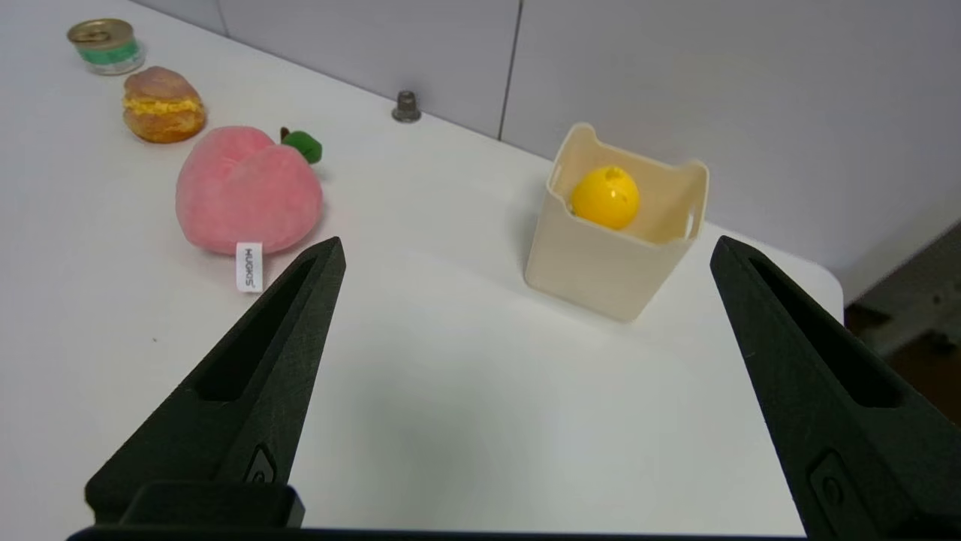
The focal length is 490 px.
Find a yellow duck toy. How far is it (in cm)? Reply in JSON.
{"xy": [606, 197], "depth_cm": 39.1}
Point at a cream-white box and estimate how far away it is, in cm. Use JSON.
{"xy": [600, 275], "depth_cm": 40.9}
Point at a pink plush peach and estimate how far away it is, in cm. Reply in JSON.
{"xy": [248, 192], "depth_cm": 39.5}
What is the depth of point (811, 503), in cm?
7.8
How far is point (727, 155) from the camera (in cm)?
47.8
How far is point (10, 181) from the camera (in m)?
0.474
